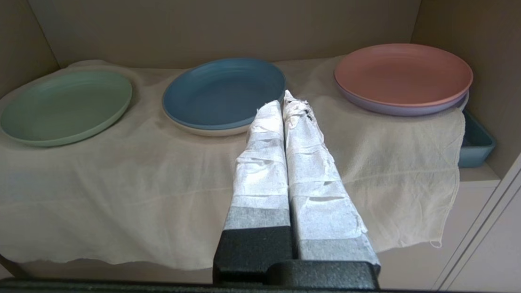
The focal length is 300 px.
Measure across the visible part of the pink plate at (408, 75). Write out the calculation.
Real size ≈ 19.5 cm
Endpoints: (334, 75), (472, 75)
Size in the image = 472 - 334 = 138 px
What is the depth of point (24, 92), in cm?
51.0
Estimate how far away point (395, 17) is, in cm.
61.8
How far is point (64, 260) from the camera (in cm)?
48.9
